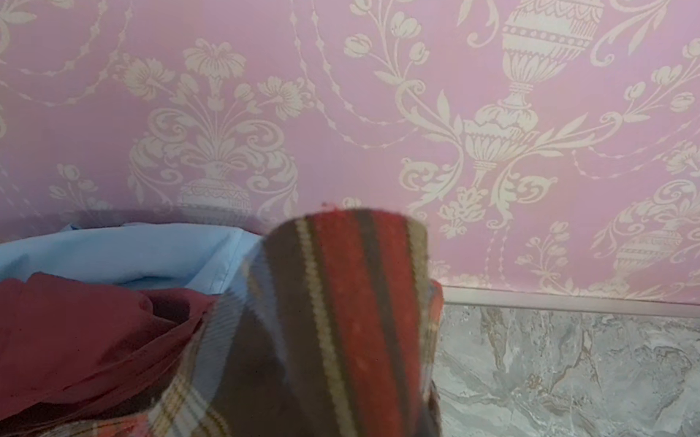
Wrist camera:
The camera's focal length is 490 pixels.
Q1. Find the distance between the spot at pixel (676, 108) and the camera. (Unit: cm)
A1. Roughly 45.1 cm.

Q2. Work out how much farther the spot at pixel (683, 379) lies from the camera than the spot at pixel (530, 138) does. (Unit: cm)
A2. Roughly 19.0 cm.

Q3. Which object has the greater depth, the spot at pixel (564, 135) or the spot at pixel (495, 1)?
A3. The spot at pixel (564, 135).

